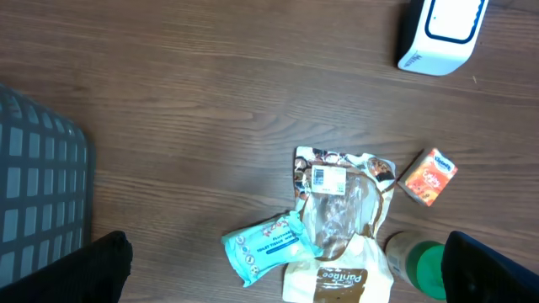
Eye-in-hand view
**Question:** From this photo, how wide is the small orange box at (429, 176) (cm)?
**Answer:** Probably around 7.8 centimeters.

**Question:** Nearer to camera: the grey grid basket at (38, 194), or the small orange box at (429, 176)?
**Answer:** Should be the grey grid basket.

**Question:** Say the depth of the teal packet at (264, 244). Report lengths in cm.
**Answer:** Looks like 37.4 centimeters.

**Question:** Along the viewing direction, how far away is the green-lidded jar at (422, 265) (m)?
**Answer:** The depth is 0.332 meters.

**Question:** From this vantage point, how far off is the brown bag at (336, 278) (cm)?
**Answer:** It's 37.9 centimeters away.

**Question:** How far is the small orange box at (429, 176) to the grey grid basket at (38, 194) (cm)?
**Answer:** They're about 48.6 centimeters apart.

